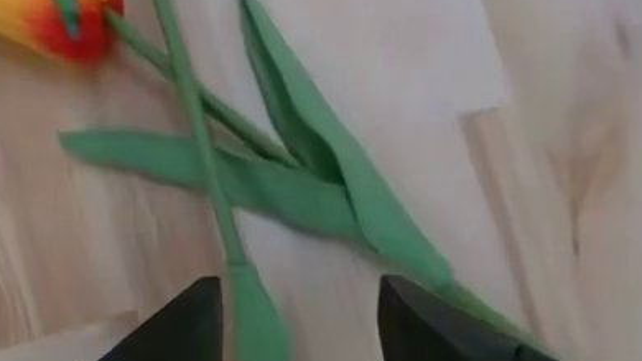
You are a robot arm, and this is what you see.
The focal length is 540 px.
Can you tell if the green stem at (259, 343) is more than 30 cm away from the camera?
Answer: nope
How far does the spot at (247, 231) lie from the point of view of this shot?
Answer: 15.5 cm
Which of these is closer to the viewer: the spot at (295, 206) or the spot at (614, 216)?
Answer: the spot at (295, 206)
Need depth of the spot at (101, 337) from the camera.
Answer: 14.1 cm
